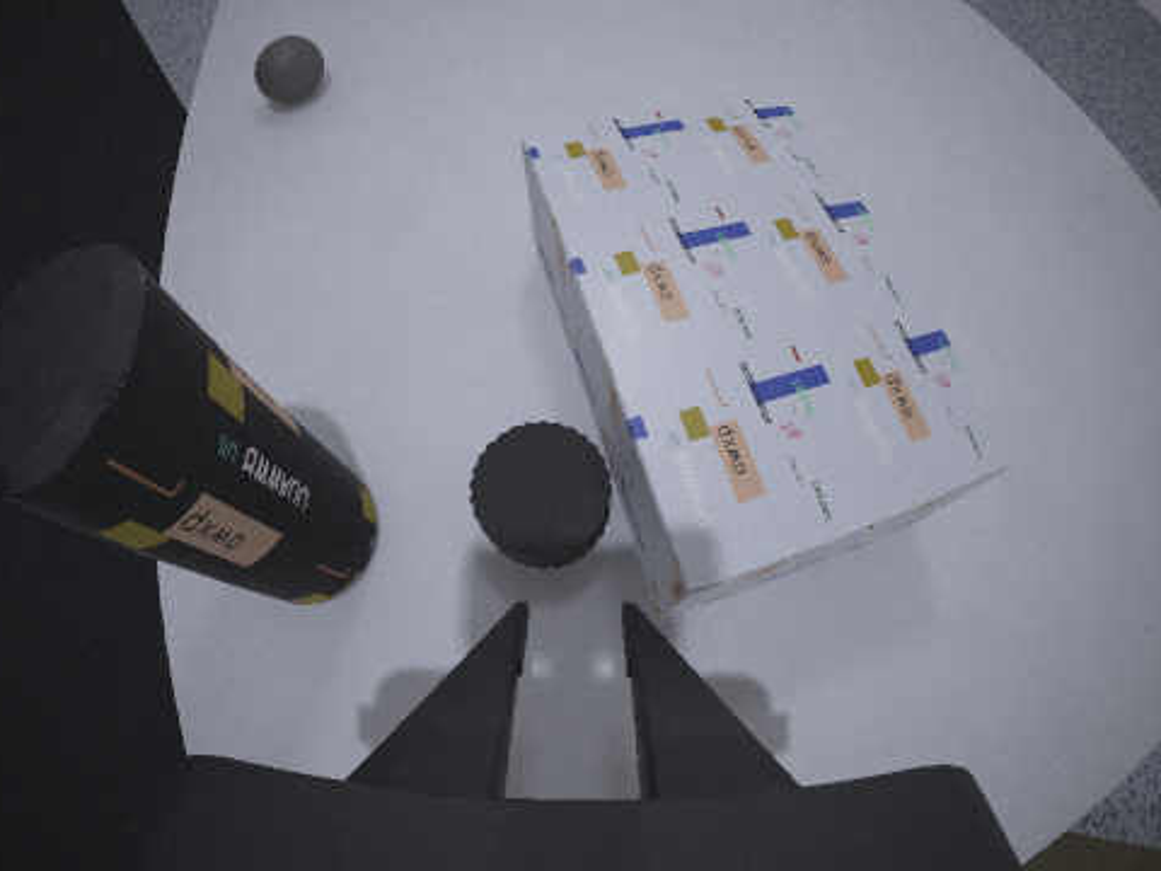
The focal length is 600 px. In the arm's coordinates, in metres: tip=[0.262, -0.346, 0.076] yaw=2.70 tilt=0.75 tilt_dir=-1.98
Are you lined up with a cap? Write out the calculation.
Cap: at (543, 494)
Spot straight below the gripper: (581, 625)
Error right in the picture ≈ -0.011 m
Error up in the picture ≈ 0.037 m
Picture right, in the arm's axes = (cos(yaw), sin(yaw)) = (cos(2.70), sin(2.70)) = (-0.904, 0.427)
Picture up, in the arm's axes = (-sin(yaw), cos(yaw)) = (-0.427, -0.904)
Move = error right × picture right + error up × picture up = -0.011 × (-0.904, 0.427) + 0.037 × (-0.427, -0.904) = (-0.006, -0.038) m
Goal = tip + move = (0.262, -0.346) + (-0.006, -0.038) = (0.256, -0.384) m
Length of the move = √((-0.006)² + (-0.038)²) = 0.038 m
Lined up (within 0.02 m)? 0.038 ≥ 0.02, so no
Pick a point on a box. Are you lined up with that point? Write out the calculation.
Box: at (746, 347)
Spot straight below the gripper: (581, 625)
Error right in the picture ≈ 0.044 m
Error up in the picture ≈ 0.064 m
Picture right, in the arm's axes = (cos(yaw), sin(yaw)) = (cos(2.70), sin(2.70)) = (-0.904, 0.427)
Picture up, in the arm's axes = (-sin(yaw), cos(yaw)) = (-0.427, -0.904)
Move = error right × picture right + error up × picture up = 0.044 × (-0.904, 0.427) + 0.064 × (-0.427, -0.904) = (-0.067, -0.039) m
Goal = tip + move = (0.262, -0.346) + (-0.067, -0.039) = (0.195, -0.385) m
Length of the move = √((-0.067)² + (-0.039)²) = 0.078 m
Lined up (within 0.02 m)? 0.078 ≥ 0.02, so no
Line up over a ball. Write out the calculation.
Ball: at (289, 68)
Spot straight below the gripper: (581, 625)
Error right in the picture ≈ -0.162 m
Error up in the picture ≈ 0.275 m
Picture right, in the arm's axes = (cos(yaw), sin(yaw)) = (cos(2.70), sin(2.70)) = (-0.904, 0.427)
Picture up, in the arm's axes = (-sin(yaw), cos(yaw)) = (-0.427, -0.904)
Move = error right × picture right + error up × picture up = -0.162 × (-0.904, 0.427) + 0.275 × (-0.427, -0.904) = (0.029, -0.318) m
Goal = tip + move = (0.262, -0.346) + (0.029, -0.318) = (0.291, -0.664) m
Length of the move = √(0.029² + (-0.318)²) = 0.319 m
Already lined up (within 0.02 m)? 0.319 ≥ 0.02, so no
